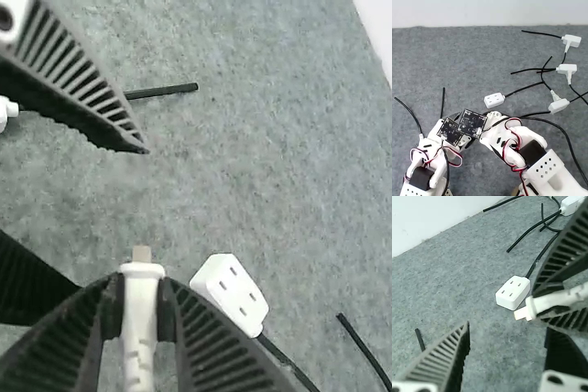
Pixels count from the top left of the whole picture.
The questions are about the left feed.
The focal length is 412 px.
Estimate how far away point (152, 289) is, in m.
0.124
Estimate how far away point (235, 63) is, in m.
0.325
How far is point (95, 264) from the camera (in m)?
0.235
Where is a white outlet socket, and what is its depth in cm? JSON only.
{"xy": [233, 292], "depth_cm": 24.7}
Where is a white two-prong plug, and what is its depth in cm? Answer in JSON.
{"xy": [140, 315], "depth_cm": 11.7}
